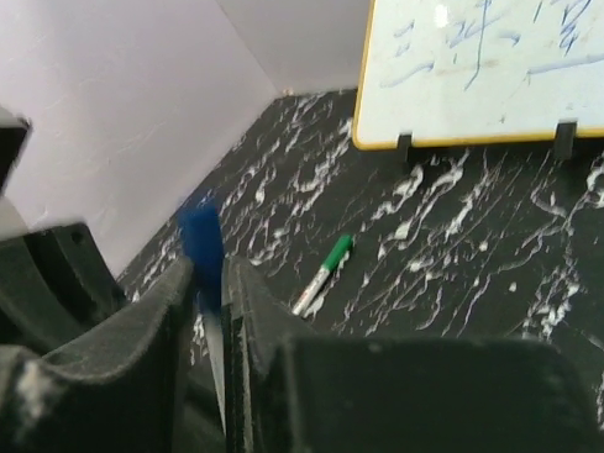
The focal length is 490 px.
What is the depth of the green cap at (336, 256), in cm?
49.0
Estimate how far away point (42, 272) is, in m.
0.206
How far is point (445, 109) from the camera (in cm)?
47.5
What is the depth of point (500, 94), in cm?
43.5
